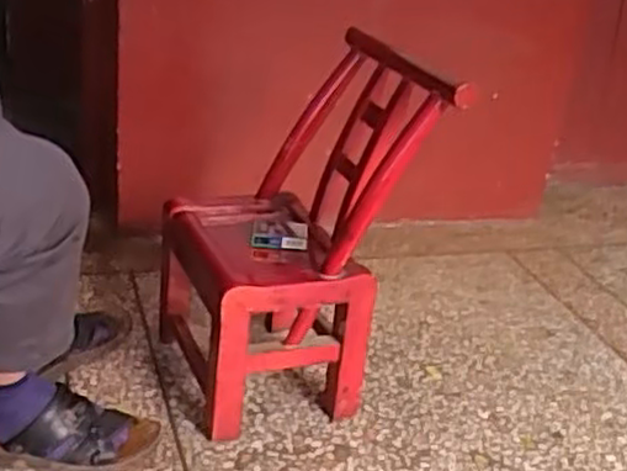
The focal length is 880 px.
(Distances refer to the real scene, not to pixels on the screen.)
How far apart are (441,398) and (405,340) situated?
0.169 meters

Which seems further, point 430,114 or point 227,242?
point 227,242

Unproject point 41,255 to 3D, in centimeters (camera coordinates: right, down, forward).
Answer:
(-28.3, 2.1, 93.0)

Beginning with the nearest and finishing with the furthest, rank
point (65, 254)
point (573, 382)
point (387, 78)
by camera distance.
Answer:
point (65, 254) < point (387, 78) < point (573, 382)

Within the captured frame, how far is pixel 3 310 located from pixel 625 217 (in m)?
1.621

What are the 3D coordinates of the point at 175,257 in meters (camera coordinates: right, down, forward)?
(-0.227, 0.036, 1.461)

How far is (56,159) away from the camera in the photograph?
94.8cm

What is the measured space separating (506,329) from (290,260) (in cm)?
53.6

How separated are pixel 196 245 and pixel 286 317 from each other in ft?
0.903

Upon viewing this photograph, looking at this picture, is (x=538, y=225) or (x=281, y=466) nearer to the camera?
(x=281, y=466)

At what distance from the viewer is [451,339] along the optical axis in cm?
162.4

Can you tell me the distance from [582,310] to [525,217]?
1.243 feet

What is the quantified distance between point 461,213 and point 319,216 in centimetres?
66.2

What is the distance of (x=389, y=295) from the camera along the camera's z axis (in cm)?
175.2

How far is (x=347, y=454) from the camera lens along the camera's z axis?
1311mm

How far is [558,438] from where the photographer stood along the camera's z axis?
1.390 m

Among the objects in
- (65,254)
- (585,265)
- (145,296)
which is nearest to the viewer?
(65,254)

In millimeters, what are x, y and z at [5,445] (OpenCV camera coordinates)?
(-413, 282, 1199)

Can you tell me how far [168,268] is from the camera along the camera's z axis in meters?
1.490

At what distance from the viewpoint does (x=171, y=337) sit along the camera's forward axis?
59.53 inches

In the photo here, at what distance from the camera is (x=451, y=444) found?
4.444 feet

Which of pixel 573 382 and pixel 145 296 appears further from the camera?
pixel 145 296

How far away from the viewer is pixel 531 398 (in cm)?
148.3
